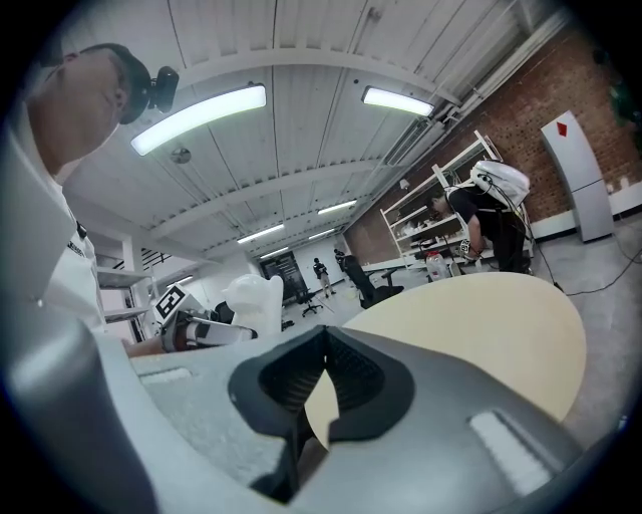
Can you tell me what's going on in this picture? A fisheye view past a gripper's dark jaws shows a workshop-like room with a pale rounded table, a person with a device on their head close by on the left, and another person bending near white shelves.
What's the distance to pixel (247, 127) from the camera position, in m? Around 1.26 meters
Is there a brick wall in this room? Yes, there is a brick wall on the right side.
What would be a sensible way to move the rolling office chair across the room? Push it by its backrest.
